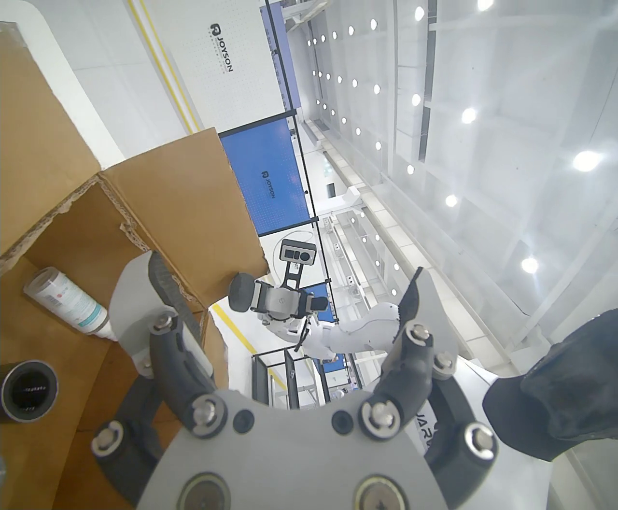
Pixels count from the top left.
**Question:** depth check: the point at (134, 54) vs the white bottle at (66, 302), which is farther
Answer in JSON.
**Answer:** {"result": "point at (134, 54)"}

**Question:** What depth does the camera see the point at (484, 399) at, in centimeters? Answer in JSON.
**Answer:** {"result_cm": 35.8}

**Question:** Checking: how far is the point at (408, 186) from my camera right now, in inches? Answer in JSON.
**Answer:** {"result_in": 218.6}

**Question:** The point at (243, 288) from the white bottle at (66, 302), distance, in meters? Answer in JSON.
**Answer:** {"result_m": 0.210}

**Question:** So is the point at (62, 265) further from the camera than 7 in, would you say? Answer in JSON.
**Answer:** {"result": true}

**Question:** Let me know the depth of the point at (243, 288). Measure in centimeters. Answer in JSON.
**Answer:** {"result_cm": 34.1}

